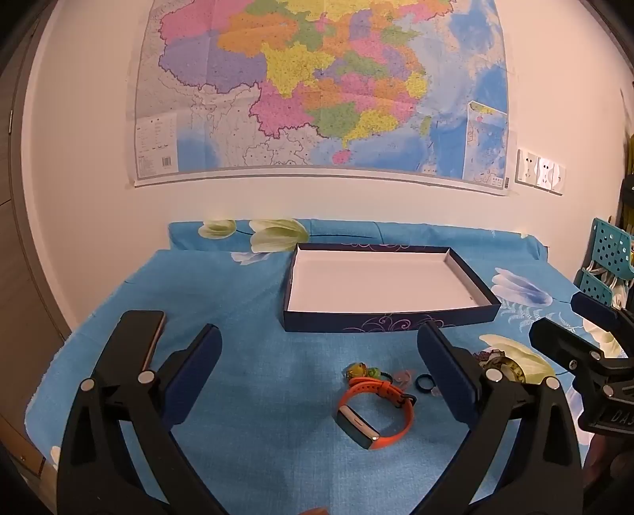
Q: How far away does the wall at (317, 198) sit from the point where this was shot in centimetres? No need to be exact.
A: 49
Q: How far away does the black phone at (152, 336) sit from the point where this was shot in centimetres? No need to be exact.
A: 23
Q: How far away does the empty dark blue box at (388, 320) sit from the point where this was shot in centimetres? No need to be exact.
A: 27
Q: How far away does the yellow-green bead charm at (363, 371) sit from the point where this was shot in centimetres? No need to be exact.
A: 22
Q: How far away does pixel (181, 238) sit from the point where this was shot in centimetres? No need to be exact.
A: 50
